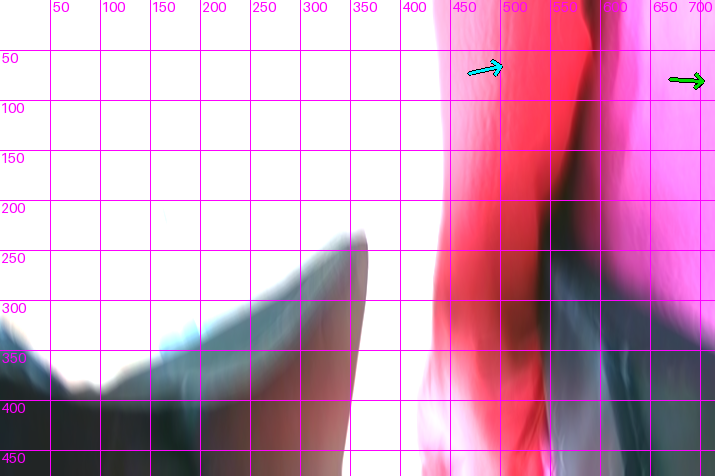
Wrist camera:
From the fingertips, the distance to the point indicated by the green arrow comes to 73 mm.
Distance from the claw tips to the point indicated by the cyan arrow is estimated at 59 mm.
